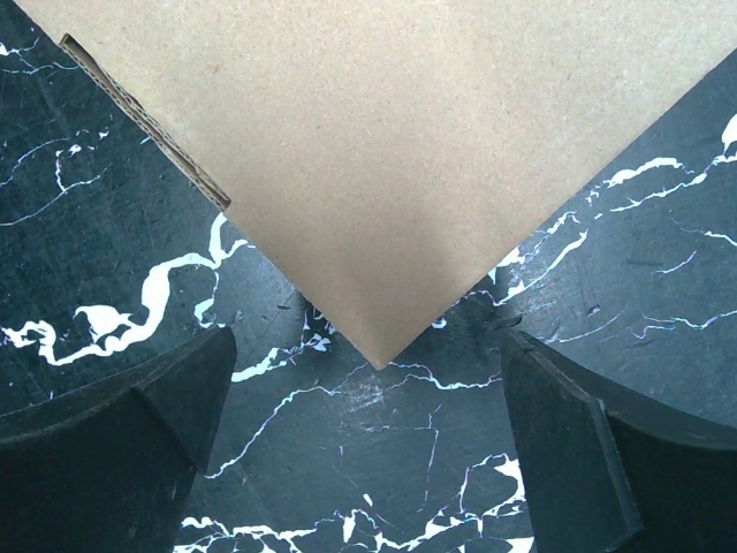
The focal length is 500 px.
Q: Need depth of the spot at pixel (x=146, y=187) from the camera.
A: around 20.1 cm
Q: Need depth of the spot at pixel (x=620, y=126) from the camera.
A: around 12.0 cm
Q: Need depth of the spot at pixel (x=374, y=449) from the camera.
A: around 20.8 cm
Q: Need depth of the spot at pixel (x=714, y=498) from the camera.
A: around 5.2 cm
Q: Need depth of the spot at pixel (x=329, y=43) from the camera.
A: around 12.4 cm
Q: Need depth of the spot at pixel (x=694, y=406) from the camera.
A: around 19.0 cm
